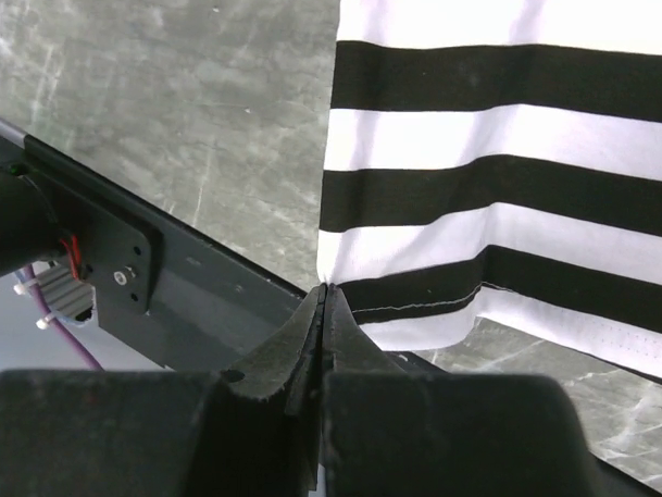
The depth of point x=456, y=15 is 146 millimetres.
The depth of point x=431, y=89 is 158 millimetres.
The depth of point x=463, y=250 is 176 millimetres.
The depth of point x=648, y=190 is 145 millimetres.
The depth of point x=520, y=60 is 146 millimetres.
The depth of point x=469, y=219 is 172 millimetres.
